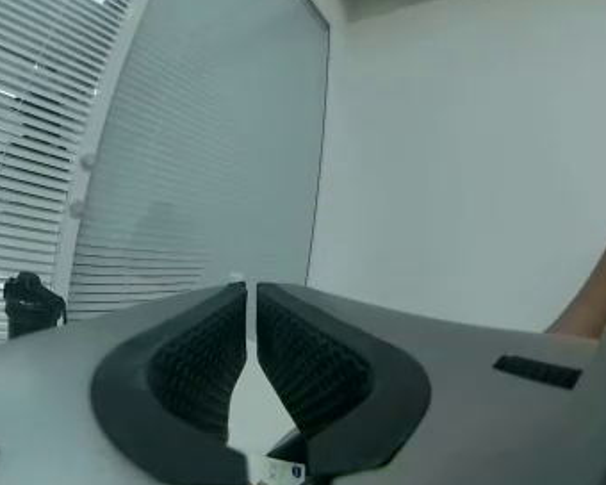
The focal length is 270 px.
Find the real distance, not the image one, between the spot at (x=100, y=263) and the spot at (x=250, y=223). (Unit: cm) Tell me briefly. Just about 51.5 cm.
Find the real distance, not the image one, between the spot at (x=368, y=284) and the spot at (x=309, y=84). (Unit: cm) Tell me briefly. Just about 99.4 cm.
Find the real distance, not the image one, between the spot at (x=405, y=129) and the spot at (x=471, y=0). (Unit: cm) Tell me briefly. Just about 87.1 cm.
